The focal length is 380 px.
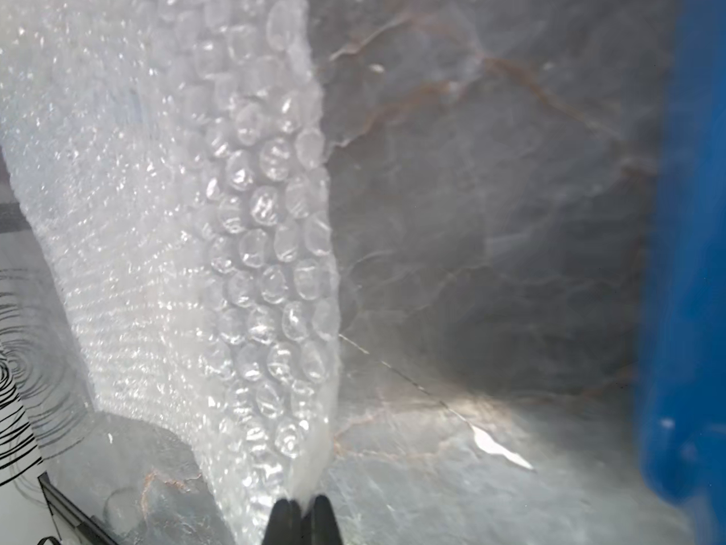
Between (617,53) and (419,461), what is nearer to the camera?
(617,53)

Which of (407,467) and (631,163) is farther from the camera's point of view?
(407,467)

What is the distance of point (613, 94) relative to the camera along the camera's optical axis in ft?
0.270

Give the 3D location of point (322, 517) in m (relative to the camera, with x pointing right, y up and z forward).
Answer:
(-0.009, -0.050, 0.080)

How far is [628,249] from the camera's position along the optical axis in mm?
86

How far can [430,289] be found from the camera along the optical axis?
0.362 feet

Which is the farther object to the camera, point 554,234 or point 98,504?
point 98,504

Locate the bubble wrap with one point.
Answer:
[177,242]

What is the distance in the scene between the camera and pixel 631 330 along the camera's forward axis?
0.293ft

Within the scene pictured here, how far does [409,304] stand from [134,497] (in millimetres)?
330

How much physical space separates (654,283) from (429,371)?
55 millimetres

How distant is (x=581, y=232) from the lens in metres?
0.090

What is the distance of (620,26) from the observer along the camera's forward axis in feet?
0.262

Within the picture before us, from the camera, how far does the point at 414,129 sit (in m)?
0.103

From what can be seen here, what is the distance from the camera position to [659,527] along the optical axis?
0.095m

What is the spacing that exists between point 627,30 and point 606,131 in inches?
0.61

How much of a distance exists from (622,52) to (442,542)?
0.131 m

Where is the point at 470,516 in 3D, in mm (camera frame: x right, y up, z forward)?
(32, -70, 120)
